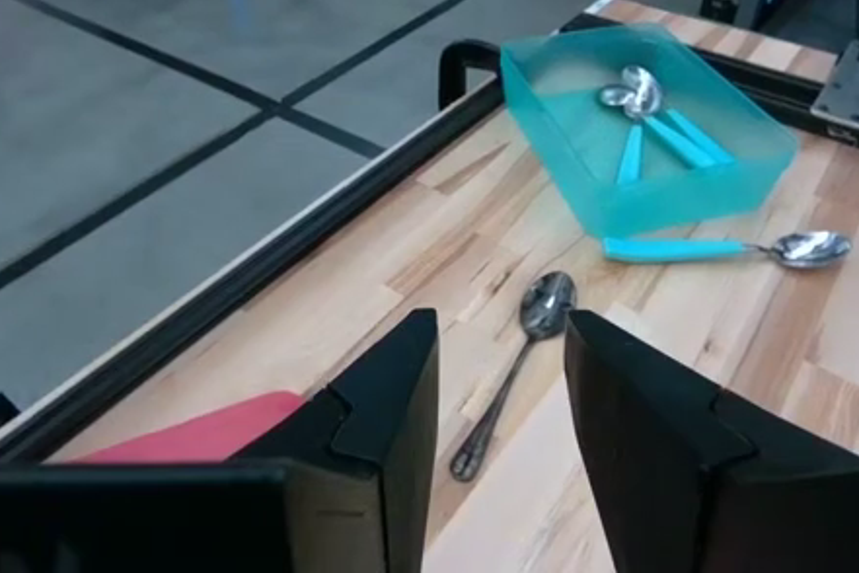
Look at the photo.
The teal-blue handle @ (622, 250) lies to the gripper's right.
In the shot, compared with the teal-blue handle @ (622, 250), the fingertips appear lower.
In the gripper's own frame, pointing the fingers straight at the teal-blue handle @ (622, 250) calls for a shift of 130 millimetres right and 133 millimetres down.
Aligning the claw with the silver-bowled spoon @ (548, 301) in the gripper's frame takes 64 millimetres right and 151 millimetres down.
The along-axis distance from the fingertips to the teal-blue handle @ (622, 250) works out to 371 millimetres.
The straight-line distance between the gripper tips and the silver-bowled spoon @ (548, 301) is 358 millimetres.
